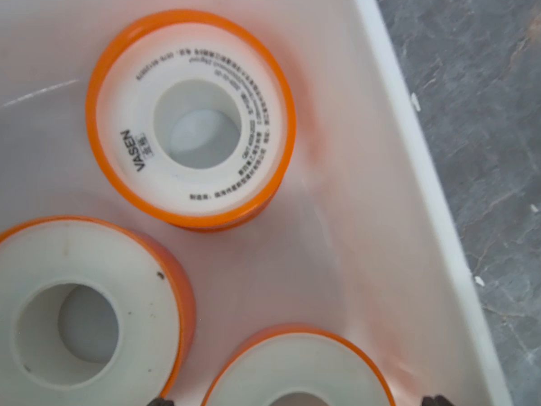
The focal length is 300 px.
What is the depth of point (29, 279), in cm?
9.5
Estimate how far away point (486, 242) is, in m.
0.154
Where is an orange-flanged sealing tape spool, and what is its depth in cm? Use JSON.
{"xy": [189, 101], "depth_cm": 11.5}
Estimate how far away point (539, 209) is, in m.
0.160
